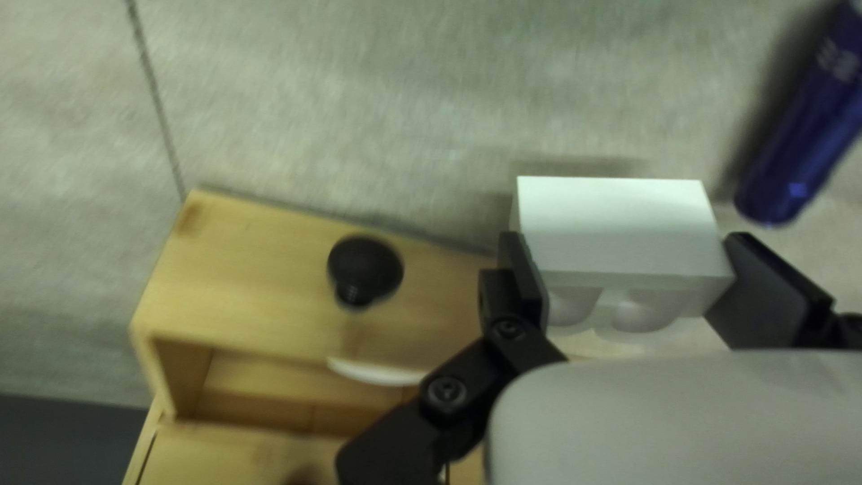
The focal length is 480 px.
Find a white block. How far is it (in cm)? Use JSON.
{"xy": [621, 233], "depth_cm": 15.6}
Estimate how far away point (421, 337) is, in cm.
20.6
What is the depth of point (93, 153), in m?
0.20
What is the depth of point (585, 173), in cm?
20.2
